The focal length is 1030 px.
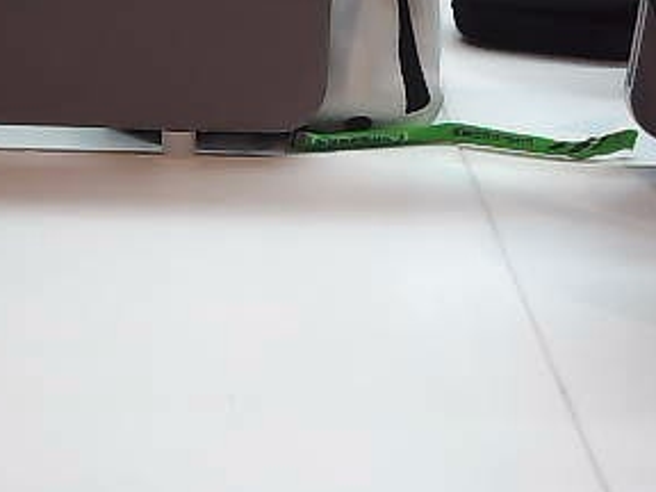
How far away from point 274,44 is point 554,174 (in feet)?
0.662

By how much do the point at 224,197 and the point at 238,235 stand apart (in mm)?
61

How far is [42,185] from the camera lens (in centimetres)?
64.4

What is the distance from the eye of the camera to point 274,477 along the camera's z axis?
383 mm

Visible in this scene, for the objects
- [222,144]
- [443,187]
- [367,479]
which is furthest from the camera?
[222,144]

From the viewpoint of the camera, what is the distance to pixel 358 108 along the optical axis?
74.7cm

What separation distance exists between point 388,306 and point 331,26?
283mm

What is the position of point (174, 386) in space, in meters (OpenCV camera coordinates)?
(-0.066, 0.060, 0.438)

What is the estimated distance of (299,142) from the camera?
0.723 metres

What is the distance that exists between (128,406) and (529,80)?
608 millimetres

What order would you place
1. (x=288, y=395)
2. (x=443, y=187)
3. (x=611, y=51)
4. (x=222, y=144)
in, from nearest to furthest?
(x=288, y=395) < (x=443, y=187) < (x=222, y=144) < (x=611, y=51)

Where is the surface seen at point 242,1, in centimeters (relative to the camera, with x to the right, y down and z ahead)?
(-5.4, -15.4, 65.4)

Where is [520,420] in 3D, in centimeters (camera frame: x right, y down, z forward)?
(7.8, 7.1, 42.8)

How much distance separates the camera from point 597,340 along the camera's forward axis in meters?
0.492

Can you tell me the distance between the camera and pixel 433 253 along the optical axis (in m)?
0.574

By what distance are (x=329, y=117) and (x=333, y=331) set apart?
0.286 meters

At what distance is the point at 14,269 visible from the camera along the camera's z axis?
53.3 cm

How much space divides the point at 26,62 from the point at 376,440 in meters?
0.391

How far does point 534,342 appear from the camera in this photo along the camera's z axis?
487 mm

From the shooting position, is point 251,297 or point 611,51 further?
point 611,51

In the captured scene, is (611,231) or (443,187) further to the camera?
(443,187)

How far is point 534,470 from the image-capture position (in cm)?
39.7

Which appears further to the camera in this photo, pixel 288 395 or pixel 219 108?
pixel 219 108
